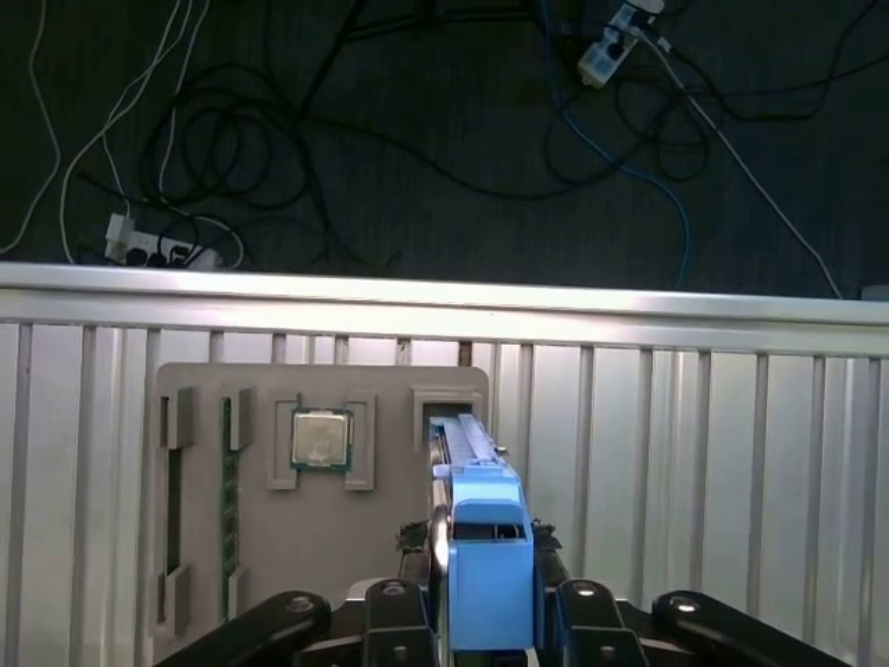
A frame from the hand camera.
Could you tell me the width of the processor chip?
That'd be about 1.3 in.

